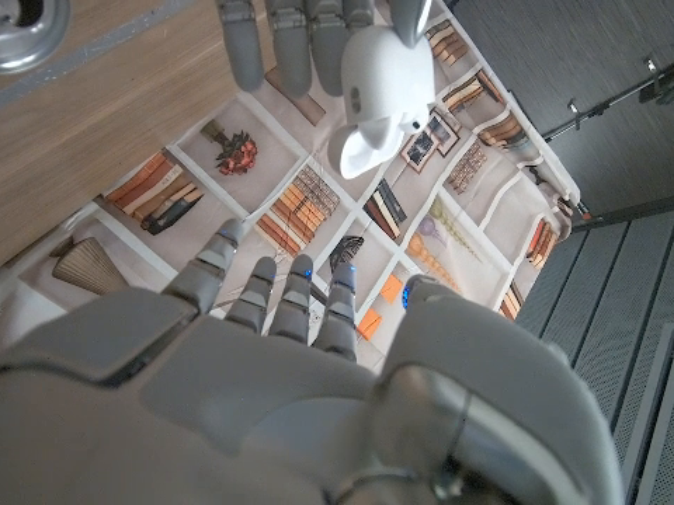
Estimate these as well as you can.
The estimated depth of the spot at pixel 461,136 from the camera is 86.1 centimeters.
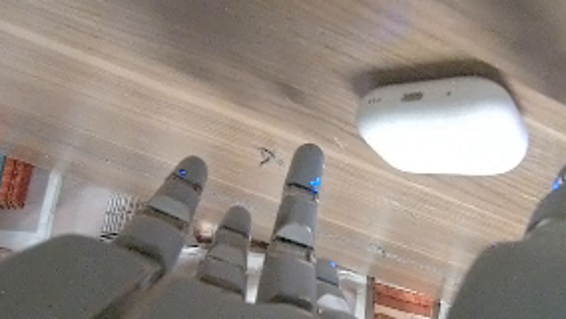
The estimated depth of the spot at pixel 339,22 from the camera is 14.7 centimeters.
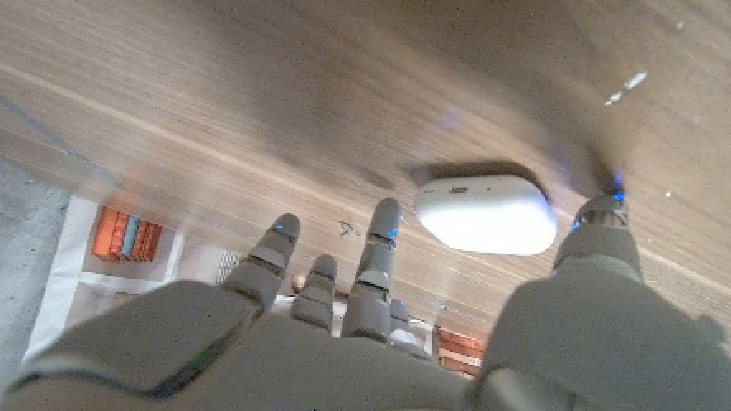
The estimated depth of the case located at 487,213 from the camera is 14.5 centimeters.
